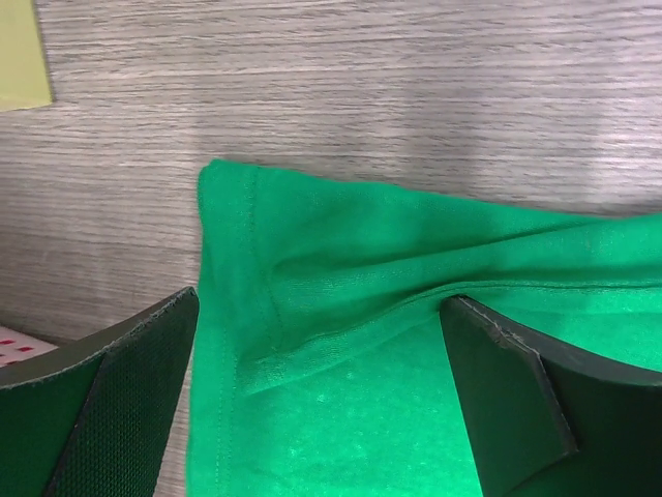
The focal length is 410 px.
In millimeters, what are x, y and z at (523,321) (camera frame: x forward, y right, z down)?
(146, 69, 26)

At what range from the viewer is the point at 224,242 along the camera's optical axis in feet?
0.550

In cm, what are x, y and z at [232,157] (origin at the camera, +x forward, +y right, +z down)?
(16.3, -4.0, -3.7)

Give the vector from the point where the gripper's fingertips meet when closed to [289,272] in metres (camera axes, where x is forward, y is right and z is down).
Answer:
(0.013, -0.014, -0.009)

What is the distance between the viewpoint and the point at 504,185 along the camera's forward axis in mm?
141

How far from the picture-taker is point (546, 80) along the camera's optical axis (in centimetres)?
13.2

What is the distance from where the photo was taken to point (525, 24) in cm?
13.0

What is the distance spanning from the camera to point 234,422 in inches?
7.37

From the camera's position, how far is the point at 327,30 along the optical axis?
0.145 m

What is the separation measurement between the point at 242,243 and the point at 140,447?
3.29 inches

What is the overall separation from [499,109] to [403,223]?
0.164 feet

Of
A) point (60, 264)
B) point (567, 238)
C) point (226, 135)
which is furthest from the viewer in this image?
point (60, 264)

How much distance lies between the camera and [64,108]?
17.7 cm

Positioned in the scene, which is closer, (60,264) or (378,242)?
(378,242)

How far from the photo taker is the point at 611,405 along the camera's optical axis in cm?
6.3

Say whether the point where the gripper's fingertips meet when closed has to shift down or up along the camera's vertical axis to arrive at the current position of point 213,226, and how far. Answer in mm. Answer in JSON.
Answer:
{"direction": "up", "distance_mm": 28}

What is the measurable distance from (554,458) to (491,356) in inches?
1.22

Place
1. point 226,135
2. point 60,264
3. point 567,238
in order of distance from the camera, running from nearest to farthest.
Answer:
point 567,238, point 226,135, point 60,264

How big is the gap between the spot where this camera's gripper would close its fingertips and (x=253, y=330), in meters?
0.041

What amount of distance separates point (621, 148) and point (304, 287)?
119mm

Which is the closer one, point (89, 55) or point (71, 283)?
point (89, 55)

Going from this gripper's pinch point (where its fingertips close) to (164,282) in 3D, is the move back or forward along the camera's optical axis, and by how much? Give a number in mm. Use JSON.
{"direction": "forward", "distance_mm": 33}

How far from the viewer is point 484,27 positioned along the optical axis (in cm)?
13.3

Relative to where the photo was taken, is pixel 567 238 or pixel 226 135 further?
pixel 226 135

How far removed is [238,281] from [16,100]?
122 mm

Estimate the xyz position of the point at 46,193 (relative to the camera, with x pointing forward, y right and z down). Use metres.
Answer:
(0.188, -0.134, -0.027)

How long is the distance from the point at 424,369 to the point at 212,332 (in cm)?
9.2
